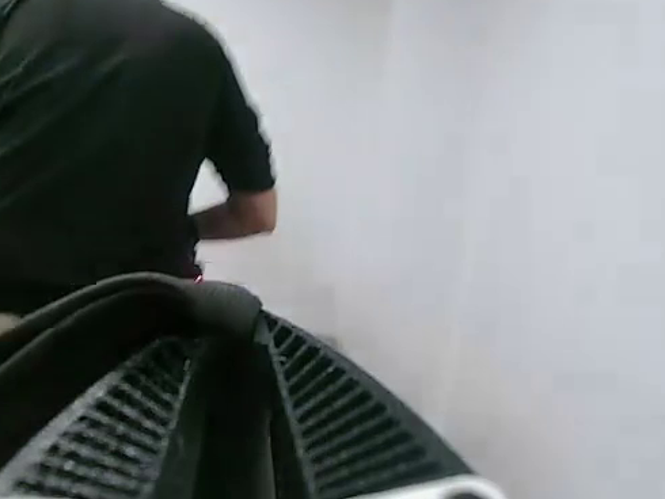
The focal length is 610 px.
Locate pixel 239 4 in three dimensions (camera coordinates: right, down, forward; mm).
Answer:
(-247, -653, 1595)

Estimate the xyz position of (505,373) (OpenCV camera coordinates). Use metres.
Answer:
(0.267, 0.192, 1.000)

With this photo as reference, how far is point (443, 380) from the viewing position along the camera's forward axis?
1161 mm

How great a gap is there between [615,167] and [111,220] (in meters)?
0.64

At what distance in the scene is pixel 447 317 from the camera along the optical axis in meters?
1.16

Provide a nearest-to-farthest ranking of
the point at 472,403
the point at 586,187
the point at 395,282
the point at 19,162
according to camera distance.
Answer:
the point at 19,162 < the point at 586,187 < the point at 472,403 < the point at 395,282

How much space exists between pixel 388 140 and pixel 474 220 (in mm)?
406

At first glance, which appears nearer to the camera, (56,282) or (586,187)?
(56,282)

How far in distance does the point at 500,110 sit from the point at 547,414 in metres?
0.49

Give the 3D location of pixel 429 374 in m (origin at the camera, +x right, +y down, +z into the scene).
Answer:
(0.183, 0.237, 1.207)

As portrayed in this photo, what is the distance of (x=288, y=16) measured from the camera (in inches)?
62.97

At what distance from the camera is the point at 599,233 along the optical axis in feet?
2.74

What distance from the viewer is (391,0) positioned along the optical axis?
1.60 m

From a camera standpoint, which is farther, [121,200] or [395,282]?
[395,282]

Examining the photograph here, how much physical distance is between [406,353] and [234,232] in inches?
20.74

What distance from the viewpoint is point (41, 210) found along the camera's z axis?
2.316ft

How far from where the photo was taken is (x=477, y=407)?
1064 millimetres

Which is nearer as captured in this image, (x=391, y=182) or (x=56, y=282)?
(x=56, y=282)

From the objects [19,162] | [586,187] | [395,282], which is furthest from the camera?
[395,282]

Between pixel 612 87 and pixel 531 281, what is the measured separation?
0.30 meters

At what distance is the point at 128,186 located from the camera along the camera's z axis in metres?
0.74

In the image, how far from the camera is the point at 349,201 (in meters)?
1.58

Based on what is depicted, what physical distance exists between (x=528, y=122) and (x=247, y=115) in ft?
1.47
